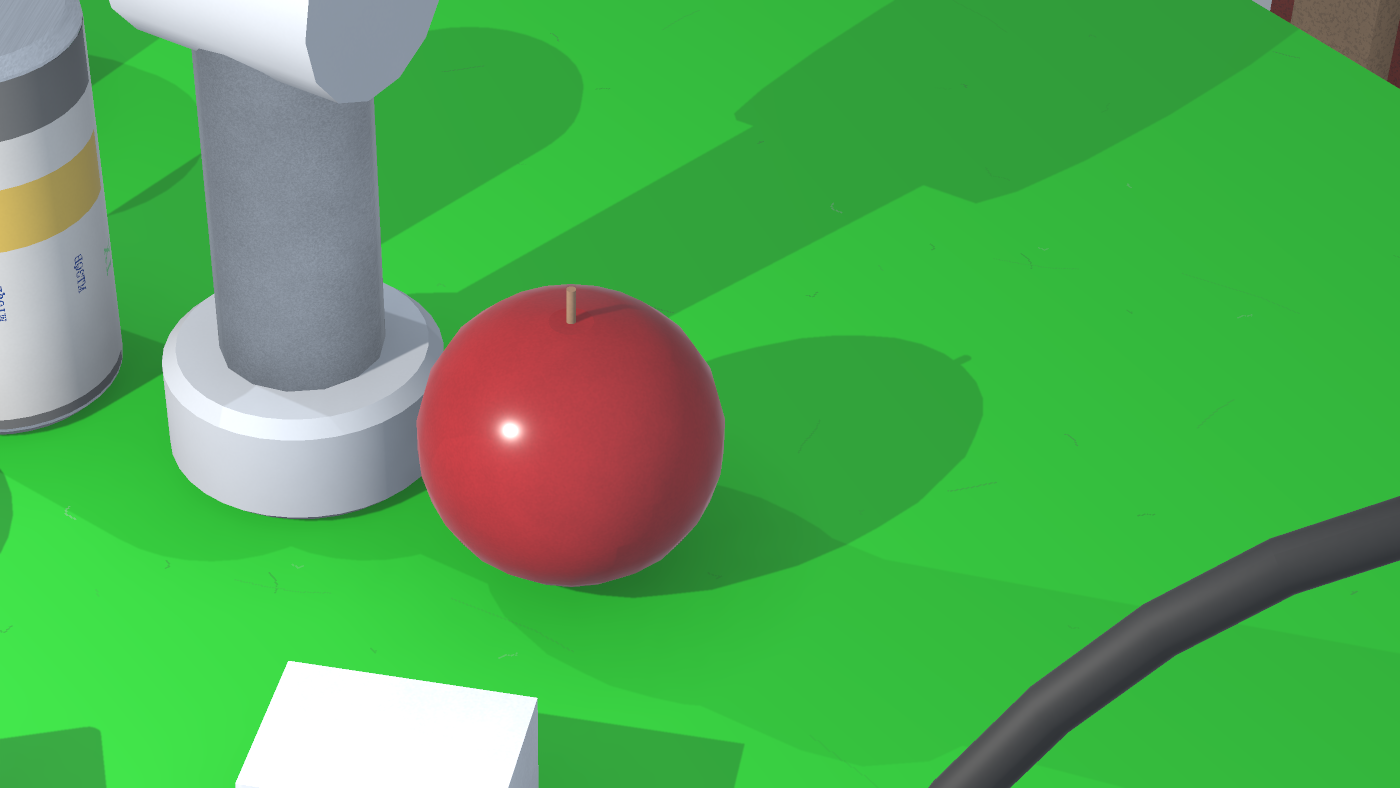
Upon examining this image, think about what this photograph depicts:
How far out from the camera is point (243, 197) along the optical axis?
2.437 ft

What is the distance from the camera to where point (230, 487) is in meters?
0.784

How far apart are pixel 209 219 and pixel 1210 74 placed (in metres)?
0.384

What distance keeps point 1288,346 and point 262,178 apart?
1.048 ft

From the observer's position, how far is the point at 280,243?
0.749 m

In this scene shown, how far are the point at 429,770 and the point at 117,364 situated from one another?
0.736ft

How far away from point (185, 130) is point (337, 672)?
313 millimetres

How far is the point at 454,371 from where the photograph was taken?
0.741 metres

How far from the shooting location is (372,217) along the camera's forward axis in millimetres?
763

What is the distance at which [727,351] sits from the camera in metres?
0.857

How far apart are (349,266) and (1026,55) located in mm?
322

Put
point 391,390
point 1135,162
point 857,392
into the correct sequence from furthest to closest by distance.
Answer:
point 1135,162
point 857,392
point 391,390

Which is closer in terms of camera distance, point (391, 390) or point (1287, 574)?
point (1287, 574)

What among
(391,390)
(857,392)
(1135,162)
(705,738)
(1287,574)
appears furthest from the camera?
(1135,162)

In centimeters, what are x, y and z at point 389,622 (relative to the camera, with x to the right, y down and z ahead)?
(-8.2, 6.0, 75.9)

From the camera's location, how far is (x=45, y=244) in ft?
2.561

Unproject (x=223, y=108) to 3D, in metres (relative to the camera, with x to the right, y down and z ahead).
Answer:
(-0.121, -0.072, 0.728)

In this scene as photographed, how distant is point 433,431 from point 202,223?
192 mm

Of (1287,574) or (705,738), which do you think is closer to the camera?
(1287,574)

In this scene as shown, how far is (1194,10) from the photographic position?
1022 millimetres

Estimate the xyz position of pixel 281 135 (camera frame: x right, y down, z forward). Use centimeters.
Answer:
(-10.6, -6.5, 72.9)

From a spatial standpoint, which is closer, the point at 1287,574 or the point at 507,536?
the point at 1287,574

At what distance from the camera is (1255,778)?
723 millimetres
